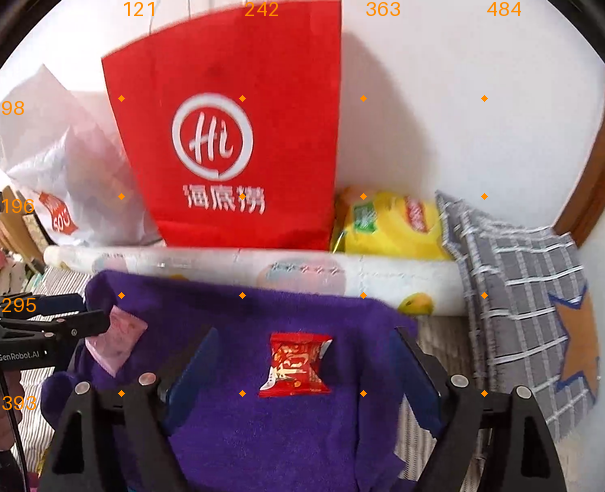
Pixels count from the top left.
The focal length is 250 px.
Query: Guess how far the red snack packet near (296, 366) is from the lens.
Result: about 7 inches
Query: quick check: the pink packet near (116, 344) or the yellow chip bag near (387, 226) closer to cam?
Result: the pink packet
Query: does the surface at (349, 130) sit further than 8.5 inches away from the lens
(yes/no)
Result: yes
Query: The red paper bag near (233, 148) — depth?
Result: about 8 inches
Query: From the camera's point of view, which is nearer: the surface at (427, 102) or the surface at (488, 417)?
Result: the surface at (488, 417)
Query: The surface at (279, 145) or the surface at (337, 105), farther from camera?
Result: the surface at (279, 145)
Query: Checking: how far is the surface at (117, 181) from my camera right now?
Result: about 10 inches
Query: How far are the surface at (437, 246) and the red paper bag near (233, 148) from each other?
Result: about 10 inches
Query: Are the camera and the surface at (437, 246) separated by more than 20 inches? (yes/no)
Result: no
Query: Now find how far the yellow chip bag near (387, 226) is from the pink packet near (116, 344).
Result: about 13 inches
